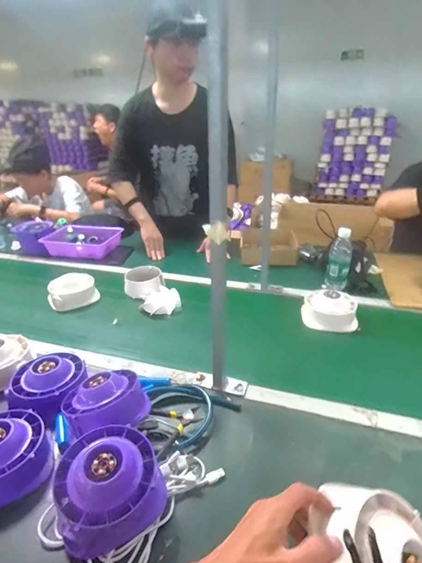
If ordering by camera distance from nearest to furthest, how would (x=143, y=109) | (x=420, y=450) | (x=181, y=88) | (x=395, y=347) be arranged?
(x=420, y=450) → (x=395, y=347) → (x=181, y=88) → (x=143, y=109)

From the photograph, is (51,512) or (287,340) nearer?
(51,512)

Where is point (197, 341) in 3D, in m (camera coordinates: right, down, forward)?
(-0.034, 0.154, 0.862)

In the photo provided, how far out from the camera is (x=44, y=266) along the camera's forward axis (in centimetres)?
131.4

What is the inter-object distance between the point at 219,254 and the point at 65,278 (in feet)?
1.688

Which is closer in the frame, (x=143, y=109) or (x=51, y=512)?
(x=51, y=512)

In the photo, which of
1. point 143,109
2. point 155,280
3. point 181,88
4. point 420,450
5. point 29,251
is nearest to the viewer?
point 420,450

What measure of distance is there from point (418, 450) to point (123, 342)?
0.671 metres

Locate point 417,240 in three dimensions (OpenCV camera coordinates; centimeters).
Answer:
(83.6, -16.8, 136.7)

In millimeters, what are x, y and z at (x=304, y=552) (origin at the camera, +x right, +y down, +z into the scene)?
(80, 231, 288)

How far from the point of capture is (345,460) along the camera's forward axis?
20.32 inches

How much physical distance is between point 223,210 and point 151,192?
1065 mm

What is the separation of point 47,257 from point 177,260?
1.786 ft

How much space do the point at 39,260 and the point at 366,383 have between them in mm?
1282

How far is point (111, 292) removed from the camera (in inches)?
42.21

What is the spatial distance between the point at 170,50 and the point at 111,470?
1203mm

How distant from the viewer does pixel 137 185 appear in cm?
159.0

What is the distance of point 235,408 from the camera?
62.0 cm

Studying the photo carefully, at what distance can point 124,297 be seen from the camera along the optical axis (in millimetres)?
1023

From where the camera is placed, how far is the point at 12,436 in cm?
50.5

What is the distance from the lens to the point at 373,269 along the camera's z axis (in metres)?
1.109

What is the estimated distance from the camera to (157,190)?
1447 mm

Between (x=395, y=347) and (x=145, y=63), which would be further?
(x=145, y=63)
